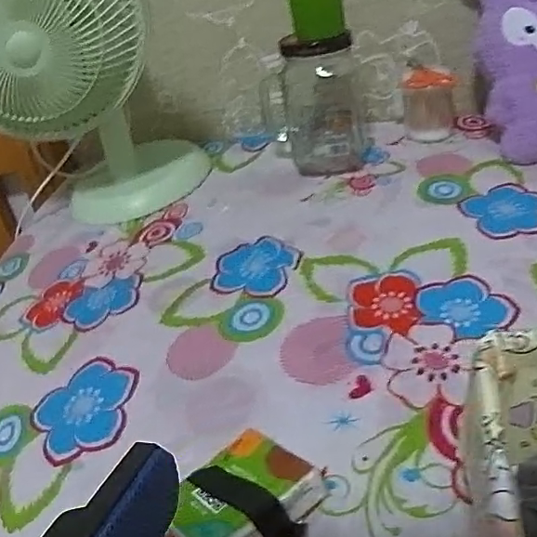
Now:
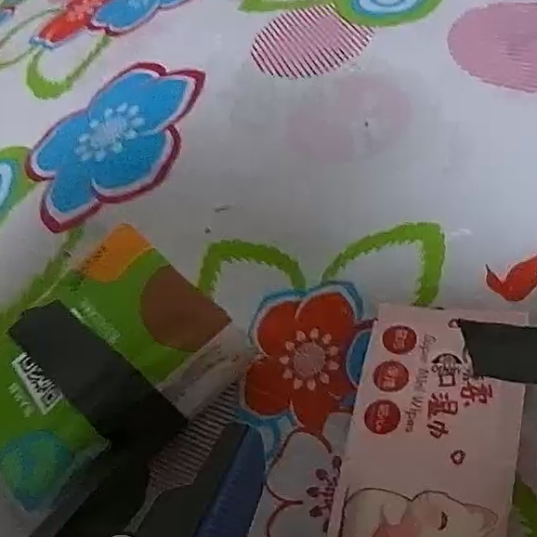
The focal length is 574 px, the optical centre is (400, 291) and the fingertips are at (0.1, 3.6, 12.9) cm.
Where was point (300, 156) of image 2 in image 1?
[192, 429]
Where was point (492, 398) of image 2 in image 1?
out of view
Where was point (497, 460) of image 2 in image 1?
out of view
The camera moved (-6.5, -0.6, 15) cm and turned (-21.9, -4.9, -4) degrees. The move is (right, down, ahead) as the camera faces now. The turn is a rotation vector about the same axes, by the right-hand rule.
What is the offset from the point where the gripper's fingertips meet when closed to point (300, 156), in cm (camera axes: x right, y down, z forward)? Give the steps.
Match in image 1: (192, 429)
Lens distortion: too large to triangulate
Depth ≈ 19.1 cm
Right of the camera = (x − centre x) × depth ÷ focal length = (300 − 400) × 19.1 ÷ 574 = -3.3 cm
Down from the camera = (y − centre y) × depth ÷ focal length = (156 − 291) × 19.1 ÷ 574 = -4.5 cm
Offset = (right, down, depth) − fingertips = (-3.3, -4.5, 19.1) − (0.1, 3.6, 12.9) = (-3.4, -8.1, 6.2) cm
Between the fingers? no
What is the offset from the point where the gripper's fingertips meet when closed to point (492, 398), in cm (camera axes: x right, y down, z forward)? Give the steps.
Match in image 1: out of view, so can't triangulate
Depth ≈ 13.2 cm
Right of the camera = (x − centre x) × depth ÷ focal length = (492 − 400) × 13.2 ÷ 574 = 2.1 cm
Down from the camera = (y − centre y) × depth ÷ focal length = (398 − 291) × 13.2 ÷ 574 = 2.5 cm
Offset = (right, down, depth) − fingertips = (2.1, 2.5, 13.2) − (0.1, 3.6, 12.9) = (2.0, -1.1, 0.3) cm
Between the fingers? maybe
